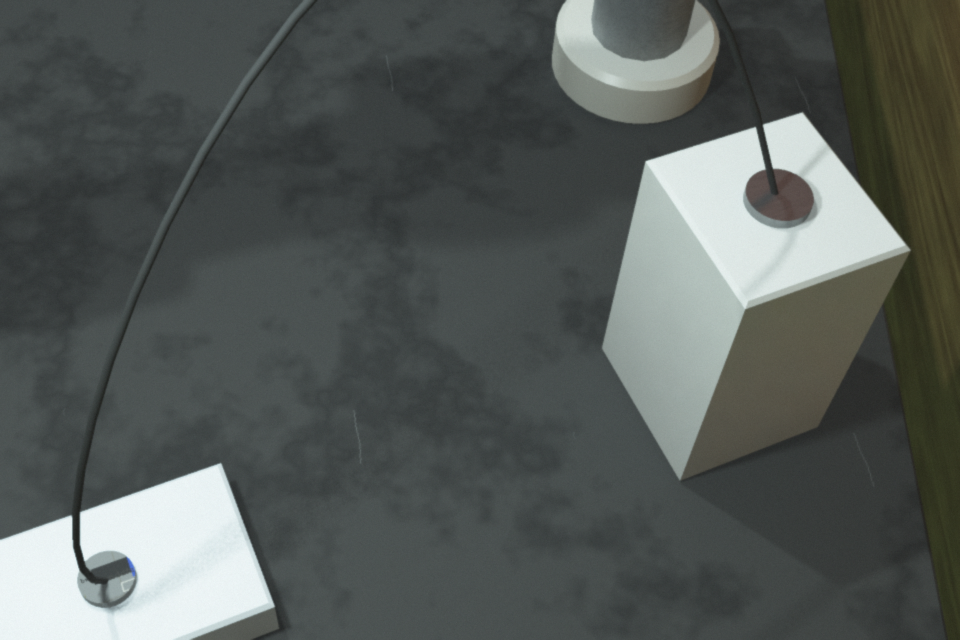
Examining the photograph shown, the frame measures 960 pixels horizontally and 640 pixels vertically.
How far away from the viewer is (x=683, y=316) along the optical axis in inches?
22.61

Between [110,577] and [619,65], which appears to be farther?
[619,65]

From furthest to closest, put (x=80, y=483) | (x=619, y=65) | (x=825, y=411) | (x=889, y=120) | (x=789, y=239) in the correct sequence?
(x=889, y=120) > (x=619, y=65) > (x=825, y=411) > (x=789, y=239) > (x=80, y=483)

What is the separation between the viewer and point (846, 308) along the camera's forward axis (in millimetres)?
559

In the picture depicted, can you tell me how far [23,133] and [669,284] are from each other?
39.8 centimetres

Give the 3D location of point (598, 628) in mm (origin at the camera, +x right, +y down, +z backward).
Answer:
(54, 141, -594)

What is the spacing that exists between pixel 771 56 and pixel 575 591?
0.388 metres

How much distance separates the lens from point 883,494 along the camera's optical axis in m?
0.641

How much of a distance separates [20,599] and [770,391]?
0.345 m

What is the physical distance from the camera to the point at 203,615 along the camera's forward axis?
0.557 metres

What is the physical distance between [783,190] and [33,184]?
419mm

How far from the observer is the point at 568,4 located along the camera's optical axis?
78.3 centimetres

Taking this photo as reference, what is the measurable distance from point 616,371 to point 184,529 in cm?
23.3

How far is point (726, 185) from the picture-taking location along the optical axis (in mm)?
553

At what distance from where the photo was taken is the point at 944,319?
1094mm

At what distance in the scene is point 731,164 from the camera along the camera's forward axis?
0.560 metres

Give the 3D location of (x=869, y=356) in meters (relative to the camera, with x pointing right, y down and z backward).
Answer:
(0.207, 0.019, -0.689)

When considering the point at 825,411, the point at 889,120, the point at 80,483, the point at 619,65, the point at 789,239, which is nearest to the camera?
the point at 80,483

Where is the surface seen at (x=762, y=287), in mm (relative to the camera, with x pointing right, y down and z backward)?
(114, -13, -522)

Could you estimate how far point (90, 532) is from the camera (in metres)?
0.576

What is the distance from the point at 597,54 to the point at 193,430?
1.050 ft
